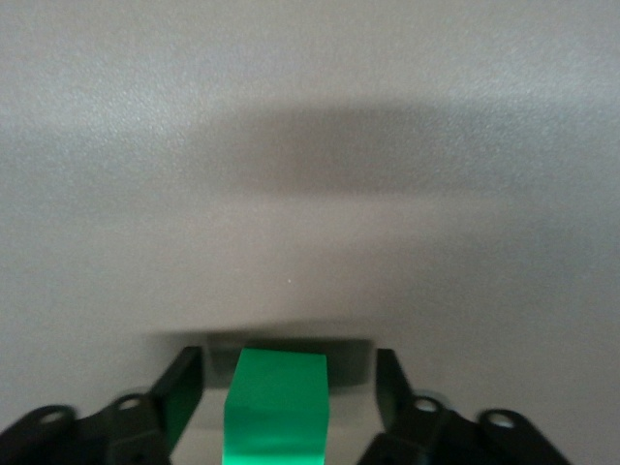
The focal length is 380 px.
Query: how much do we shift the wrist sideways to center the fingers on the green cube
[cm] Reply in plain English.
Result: For the green cube: 0.1cm to the left.
